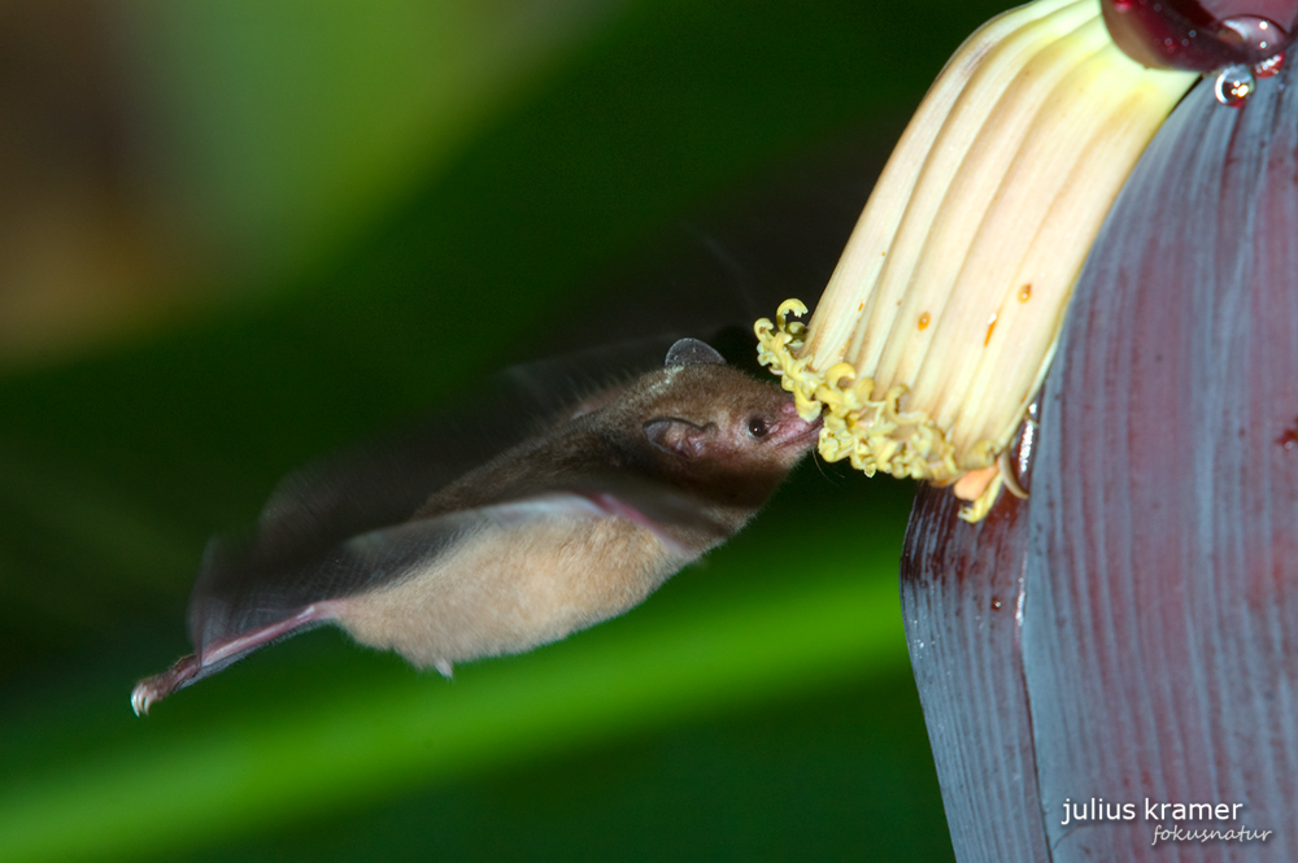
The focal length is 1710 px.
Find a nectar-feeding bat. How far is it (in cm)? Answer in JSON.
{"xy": [505, 531], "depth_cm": 19.5}
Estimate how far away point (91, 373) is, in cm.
20.3
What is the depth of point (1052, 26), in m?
0.152
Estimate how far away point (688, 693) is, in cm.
23.3
